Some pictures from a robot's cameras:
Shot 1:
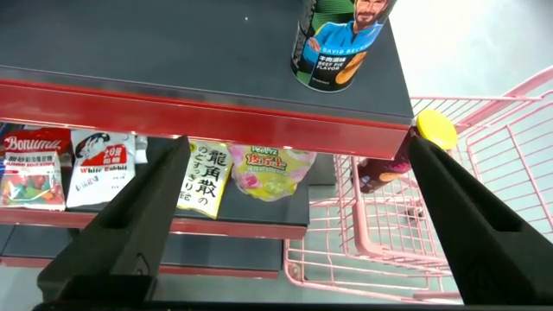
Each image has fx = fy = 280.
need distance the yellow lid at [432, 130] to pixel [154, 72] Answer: 38.4 cm.
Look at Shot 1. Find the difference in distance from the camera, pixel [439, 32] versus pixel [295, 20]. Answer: 163.1 cm.
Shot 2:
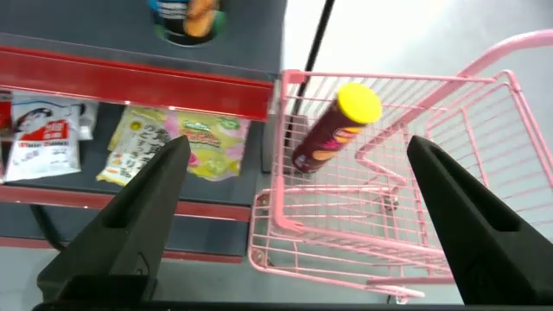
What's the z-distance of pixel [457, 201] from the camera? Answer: 8.8 cm.
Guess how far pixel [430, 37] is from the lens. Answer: 182.9 cm.
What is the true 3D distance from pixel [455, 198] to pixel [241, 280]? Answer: 104.4 cm.
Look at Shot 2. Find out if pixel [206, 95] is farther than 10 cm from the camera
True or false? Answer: True.
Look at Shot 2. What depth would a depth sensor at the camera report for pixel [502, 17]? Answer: 202.1 cm.
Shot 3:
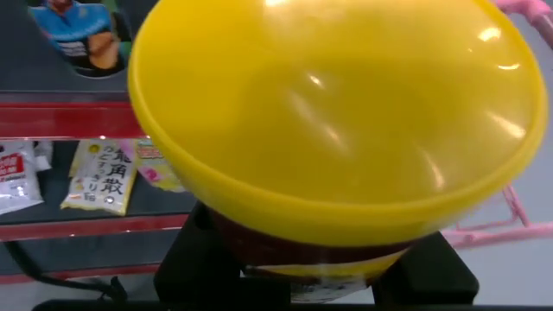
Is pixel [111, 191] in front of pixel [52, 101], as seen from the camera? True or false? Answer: False.
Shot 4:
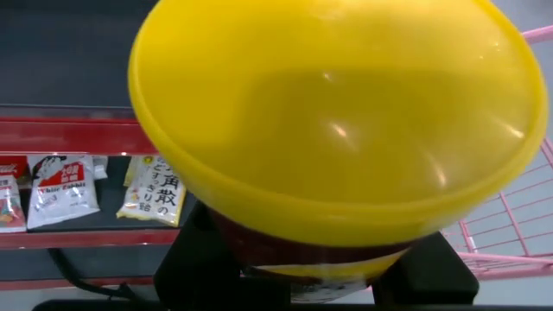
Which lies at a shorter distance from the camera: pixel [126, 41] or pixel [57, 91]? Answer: Pixel [57, 91].
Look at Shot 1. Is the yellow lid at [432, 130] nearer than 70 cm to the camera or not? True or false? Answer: True.
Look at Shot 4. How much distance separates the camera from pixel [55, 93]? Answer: 26.2 cm.
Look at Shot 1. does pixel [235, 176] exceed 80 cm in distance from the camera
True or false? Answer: False.
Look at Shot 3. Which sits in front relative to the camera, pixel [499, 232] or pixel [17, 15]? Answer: Pixel [17, 15].
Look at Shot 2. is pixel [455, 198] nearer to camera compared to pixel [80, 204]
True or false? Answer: True.
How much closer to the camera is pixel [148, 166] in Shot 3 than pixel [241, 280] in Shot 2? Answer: 44.1 cm.
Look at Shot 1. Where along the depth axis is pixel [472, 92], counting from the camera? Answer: 175.6 cm.
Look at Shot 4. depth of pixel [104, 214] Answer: 62.0 cm.
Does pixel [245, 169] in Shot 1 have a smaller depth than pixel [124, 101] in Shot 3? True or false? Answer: False.
